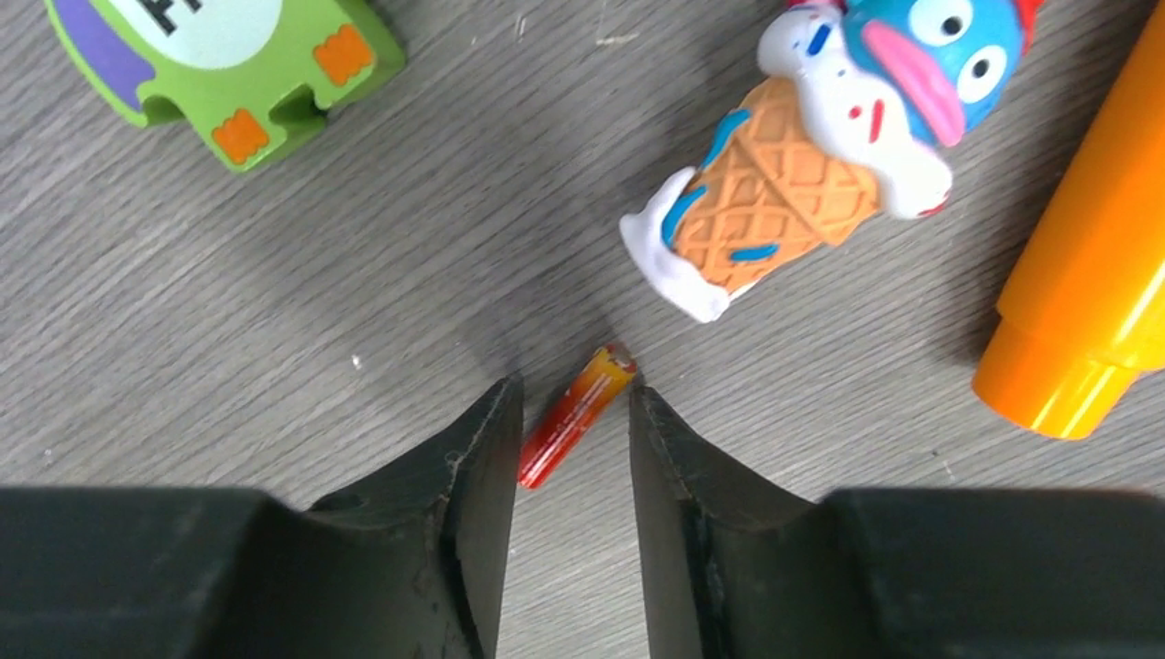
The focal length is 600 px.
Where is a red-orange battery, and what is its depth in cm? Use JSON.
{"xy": [574, 413], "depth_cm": 14.5}
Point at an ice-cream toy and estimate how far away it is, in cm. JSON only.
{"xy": [811, 151], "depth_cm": 9.4}
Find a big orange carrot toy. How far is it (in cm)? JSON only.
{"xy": [1099, 275], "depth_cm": 11.2}
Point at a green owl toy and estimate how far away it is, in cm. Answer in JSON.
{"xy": [227, 62], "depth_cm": 10.2}
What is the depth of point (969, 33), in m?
0.088
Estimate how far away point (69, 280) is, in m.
0.139
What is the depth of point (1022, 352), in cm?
12.7
